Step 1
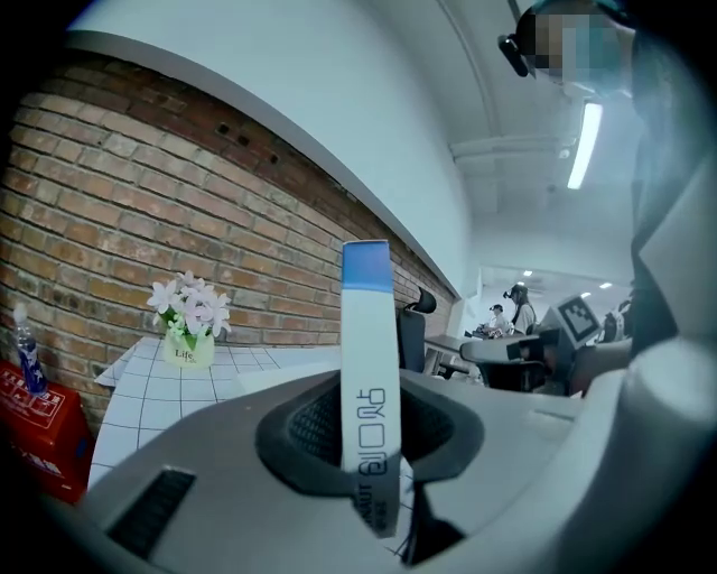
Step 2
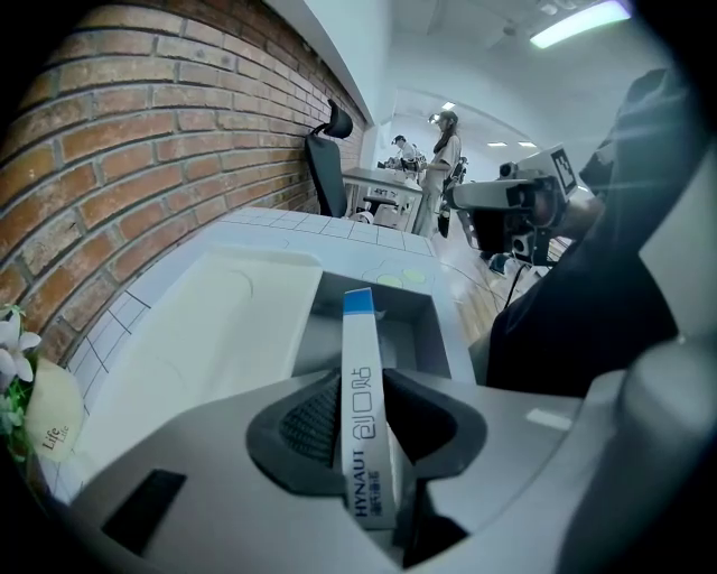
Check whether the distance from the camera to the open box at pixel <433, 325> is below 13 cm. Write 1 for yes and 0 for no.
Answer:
0
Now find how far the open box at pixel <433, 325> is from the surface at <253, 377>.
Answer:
around 16.5 cm
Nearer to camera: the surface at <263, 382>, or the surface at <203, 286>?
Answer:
the surface at <263, 382>
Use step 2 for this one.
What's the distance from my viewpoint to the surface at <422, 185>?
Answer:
around 164.8 cm
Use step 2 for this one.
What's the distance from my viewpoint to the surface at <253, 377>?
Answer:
around 8.8 cm
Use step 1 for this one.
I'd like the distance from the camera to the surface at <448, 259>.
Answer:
around 163.8 cm
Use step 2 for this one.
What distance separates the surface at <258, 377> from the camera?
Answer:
around 8.9 cm
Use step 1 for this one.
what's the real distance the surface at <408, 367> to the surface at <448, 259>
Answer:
around 117.8 cm
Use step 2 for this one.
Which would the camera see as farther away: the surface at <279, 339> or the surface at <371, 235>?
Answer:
the surface at <371, 235>
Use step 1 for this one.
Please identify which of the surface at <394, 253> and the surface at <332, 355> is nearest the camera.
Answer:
the surface at <332, 355>
